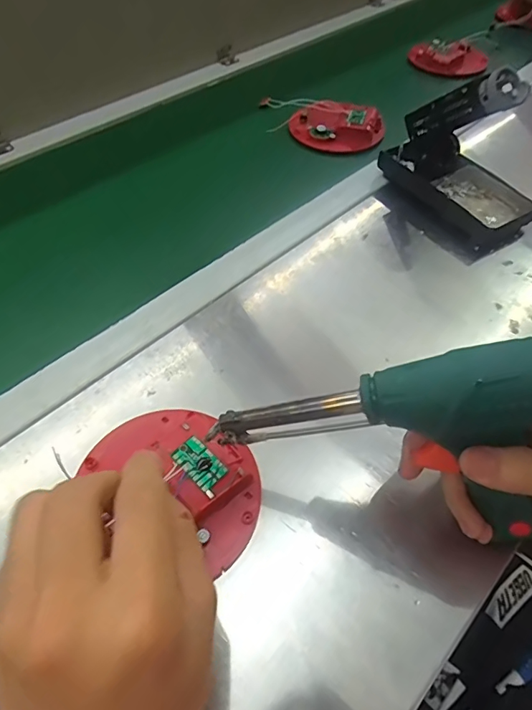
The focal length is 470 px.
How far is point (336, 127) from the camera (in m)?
0.60
